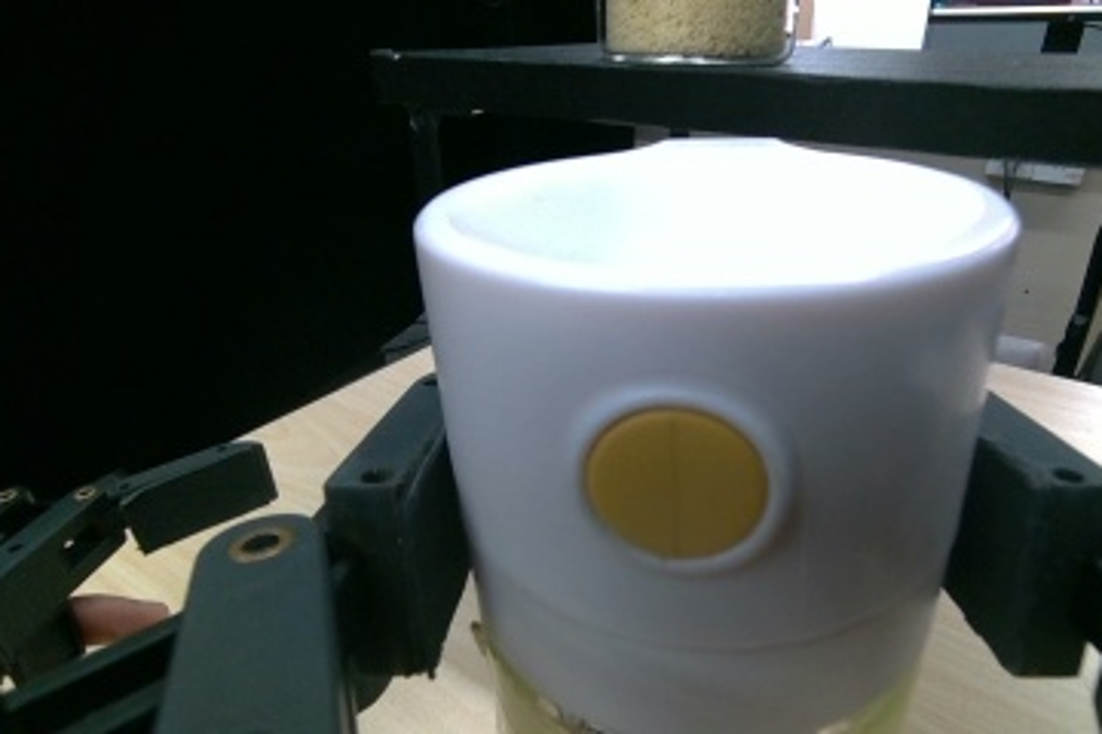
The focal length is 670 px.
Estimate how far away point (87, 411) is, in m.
0.96
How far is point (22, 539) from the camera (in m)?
0.17
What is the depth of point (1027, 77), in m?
0.16
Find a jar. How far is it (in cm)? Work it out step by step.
Pixel: (659, 32)
Endpoints: (601, 32), (788, 32)
Size in the image = 788 − 601 = 187 px
Real size ≈ 5.3 cm
Distance = focal length × real size ÷ size in the image = 670 × 5.3 ÷ 187 = 19.0 cm
